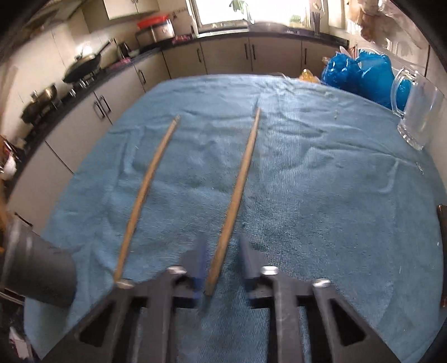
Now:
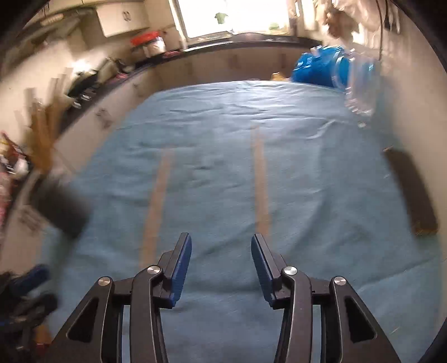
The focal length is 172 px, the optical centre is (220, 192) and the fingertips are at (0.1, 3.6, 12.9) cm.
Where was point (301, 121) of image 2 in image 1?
[370, 160]
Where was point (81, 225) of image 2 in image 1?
[71, 296]
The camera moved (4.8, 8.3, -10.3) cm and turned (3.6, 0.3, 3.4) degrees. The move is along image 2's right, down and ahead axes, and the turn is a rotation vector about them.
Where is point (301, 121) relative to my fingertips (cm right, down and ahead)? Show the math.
Same point in image 1: (370, 160)
Lens distortion: too large to triangulate
Depth by eye ≈ 26.5 cm
Right of the camera ≈ 14.4 cm
Down from the camera ≈ -12.7 cm
From the fingertips = (right, down, depth) - fingertips = (14.4, -12.7, 26.5) - (0.1, 3.6, 12.9) = (14.3, -16.3, 13.6) cm
Would the fingertips close on that exact spot? no
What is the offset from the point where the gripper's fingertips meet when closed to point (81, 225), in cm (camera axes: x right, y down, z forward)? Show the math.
Same point in image 1: (71, 296)
Lens distortion: too large to triangulate
Depth by eye ≈ 19.9 cm
Right of the camera ≈ -21.5 cm
Down from the camera ≈ 5.1 cm
From the fingertips = (right, down, depth) - fingertips = (-21.5, 5.1, 19.9) - (0.1, 3.6, 12.9) = (-21.6, 1.5, 7.0) cm
Would the fingertips close on that exact spot? no
